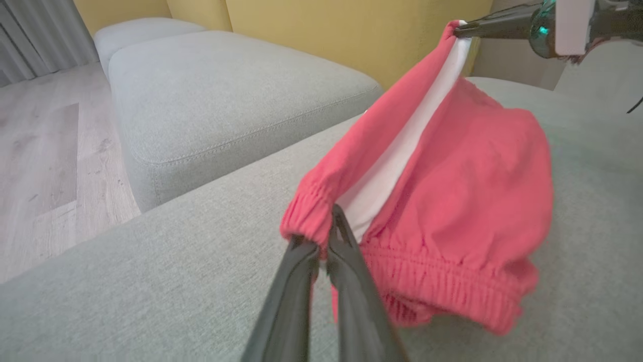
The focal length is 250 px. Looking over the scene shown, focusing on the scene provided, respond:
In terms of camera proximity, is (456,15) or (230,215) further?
(456,15)

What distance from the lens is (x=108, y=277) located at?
0.175 metres

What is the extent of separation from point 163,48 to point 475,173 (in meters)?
1.046

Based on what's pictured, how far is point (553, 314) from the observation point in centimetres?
13.9

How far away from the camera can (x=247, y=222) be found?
0.207 meters

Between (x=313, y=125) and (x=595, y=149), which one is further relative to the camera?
(x=313, y=125)

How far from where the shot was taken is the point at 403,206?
15.6 cm

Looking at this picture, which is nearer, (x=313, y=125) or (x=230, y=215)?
(x=230, y=215)

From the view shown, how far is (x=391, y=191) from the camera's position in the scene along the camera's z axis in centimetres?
15.2

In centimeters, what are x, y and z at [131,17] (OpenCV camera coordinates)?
(-146.1, -134.7, 178.5)

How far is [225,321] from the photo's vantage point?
0.479 ft

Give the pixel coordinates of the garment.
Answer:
(477, 191)

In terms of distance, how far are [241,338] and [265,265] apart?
4.8cm

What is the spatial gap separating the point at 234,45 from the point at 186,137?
1.939ft

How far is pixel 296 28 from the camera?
830 millimetres

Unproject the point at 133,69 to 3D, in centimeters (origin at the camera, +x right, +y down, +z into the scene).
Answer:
(-54.2, -35.5, 67.9)

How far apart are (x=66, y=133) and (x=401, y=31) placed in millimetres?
1604

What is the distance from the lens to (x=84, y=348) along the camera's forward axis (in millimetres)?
138
